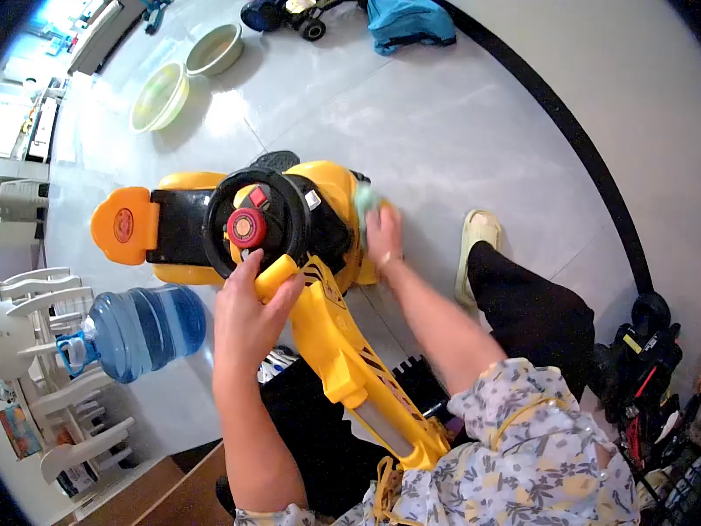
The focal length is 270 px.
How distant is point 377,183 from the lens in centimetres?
69.4

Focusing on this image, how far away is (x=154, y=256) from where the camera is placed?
1.730ft

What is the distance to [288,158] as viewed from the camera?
0.667 m

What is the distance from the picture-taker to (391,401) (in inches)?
10.22

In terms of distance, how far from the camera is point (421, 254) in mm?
673

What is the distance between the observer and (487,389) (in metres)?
0.227

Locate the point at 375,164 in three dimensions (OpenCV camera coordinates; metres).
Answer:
(0.068, -0.265, 0.692)

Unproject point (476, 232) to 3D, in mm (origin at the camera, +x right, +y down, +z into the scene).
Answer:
(300, -75, 593)

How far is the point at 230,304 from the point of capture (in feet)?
0.751

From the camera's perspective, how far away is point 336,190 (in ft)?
1.647

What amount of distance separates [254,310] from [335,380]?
0.102m

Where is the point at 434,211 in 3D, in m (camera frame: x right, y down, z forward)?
(0.215, -0.132, 0.660)

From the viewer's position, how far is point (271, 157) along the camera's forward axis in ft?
2.181

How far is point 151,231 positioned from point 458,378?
2.259ft
